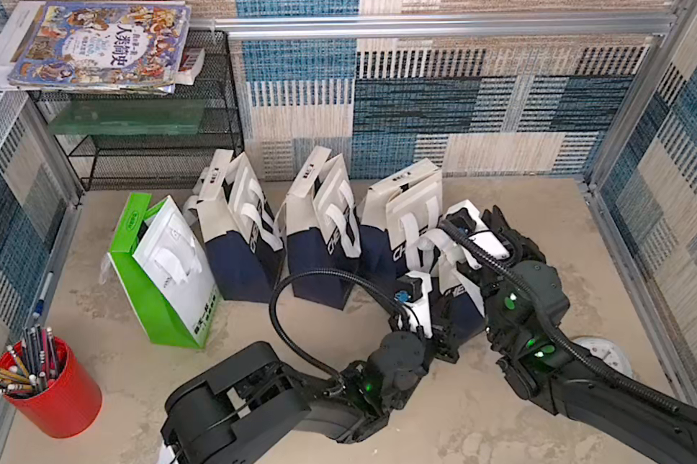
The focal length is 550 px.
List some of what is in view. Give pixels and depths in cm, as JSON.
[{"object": "green white takeout bag", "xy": [160, 266], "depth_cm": 80.8}, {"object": "green folder on shelf", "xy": [106, 116], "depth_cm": 100.0}, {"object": "black wire mesh shelf", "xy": [108, 139], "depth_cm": 115.9}]
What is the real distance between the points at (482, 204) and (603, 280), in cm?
28.3
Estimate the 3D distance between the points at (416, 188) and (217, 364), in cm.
43.4
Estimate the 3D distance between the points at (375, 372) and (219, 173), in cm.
39.1
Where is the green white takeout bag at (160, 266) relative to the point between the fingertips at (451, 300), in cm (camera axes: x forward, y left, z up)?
-6.1, 44.6, 5.7
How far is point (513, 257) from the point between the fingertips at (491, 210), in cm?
10.5
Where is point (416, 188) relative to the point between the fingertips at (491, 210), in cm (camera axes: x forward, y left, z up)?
4.4, 10.1, 3.5
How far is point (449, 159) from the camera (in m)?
1.240
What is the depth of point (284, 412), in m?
0.540
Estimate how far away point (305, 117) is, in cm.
114.1
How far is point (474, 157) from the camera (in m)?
1.238
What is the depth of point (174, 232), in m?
0.849
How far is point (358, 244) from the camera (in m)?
0.950
